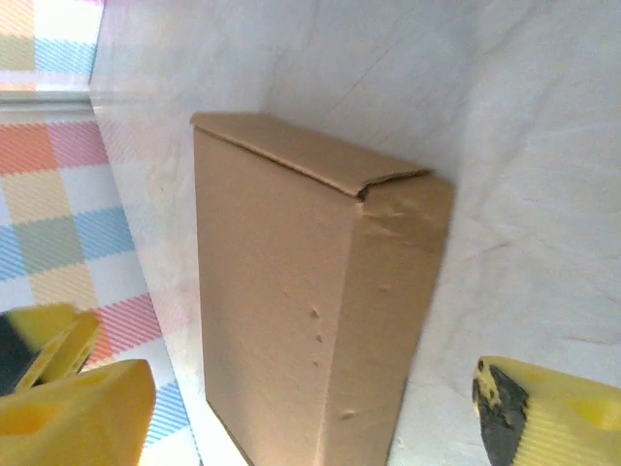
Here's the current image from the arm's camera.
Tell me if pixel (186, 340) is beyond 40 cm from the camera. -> Yes.
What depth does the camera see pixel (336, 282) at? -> I'd estimate 18.0 cm.
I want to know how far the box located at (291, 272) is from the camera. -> Maybe 20.8 cm.
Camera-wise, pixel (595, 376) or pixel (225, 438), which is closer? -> Closer: pixel (595, 376)
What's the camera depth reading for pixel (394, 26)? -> Roughly 18.7 cm from the viewpoint.
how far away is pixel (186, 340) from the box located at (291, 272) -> roughly 41.7 cm
